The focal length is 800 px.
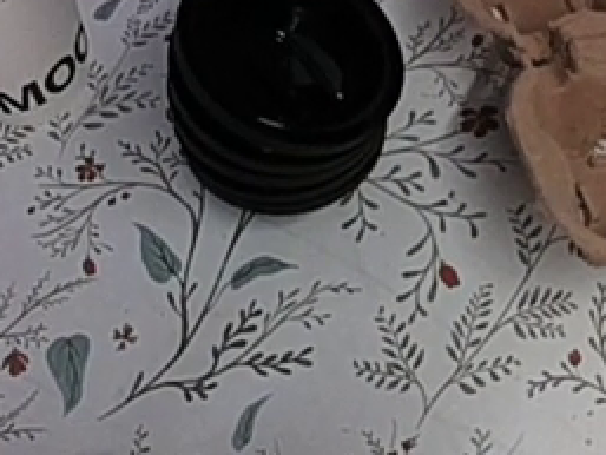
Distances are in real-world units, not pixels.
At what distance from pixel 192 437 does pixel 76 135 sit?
160mm

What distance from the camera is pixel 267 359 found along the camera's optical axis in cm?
31.2

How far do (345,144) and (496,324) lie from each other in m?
0.093

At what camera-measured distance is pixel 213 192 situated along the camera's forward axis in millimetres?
329

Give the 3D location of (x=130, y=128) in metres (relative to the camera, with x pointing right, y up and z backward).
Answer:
(-0.082, 0.046, -0.375)

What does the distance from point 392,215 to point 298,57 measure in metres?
0.078

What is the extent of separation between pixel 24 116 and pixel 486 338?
23.9 centimetres

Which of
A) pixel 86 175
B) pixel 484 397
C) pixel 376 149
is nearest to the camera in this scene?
pixel 484 397

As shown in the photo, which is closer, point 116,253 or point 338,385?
point 338,385

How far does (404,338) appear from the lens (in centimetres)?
31.0

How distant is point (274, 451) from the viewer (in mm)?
294

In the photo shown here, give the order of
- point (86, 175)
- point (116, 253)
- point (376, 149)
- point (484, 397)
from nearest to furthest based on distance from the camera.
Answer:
point (484, 397)
point (376, 149)
point (116, 253)
point (86, 175)

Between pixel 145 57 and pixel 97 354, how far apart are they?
0.516 feet

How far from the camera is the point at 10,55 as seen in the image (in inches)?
13.15

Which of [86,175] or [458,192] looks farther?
[86,175]

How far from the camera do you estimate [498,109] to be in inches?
14.11

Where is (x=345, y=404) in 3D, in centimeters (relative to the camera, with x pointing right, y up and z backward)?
(1.5, -6.7, -29.9)

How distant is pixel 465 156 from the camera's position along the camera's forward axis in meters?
0.347

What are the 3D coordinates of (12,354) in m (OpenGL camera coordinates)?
(-0.123, -0.054, -0.324)

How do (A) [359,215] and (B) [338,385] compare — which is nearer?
(B) [338,385]

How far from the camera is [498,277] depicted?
1.043 feet

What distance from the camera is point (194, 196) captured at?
35.2cm
